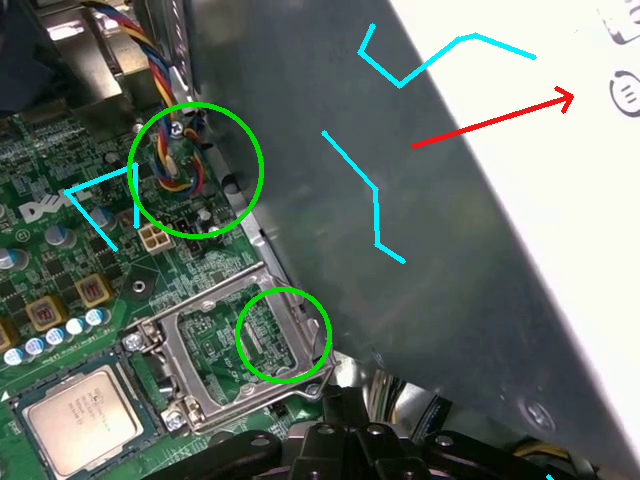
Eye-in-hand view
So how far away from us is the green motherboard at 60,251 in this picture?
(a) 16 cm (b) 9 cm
a

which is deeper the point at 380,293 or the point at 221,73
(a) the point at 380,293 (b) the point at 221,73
b

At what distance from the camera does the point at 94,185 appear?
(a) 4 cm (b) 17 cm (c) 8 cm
b

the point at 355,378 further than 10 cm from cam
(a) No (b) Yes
b

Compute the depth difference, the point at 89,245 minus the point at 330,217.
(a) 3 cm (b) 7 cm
b

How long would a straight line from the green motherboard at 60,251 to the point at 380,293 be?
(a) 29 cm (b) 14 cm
b

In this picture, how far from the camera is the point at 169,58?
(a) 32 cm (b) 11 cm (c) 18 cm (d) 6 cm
c

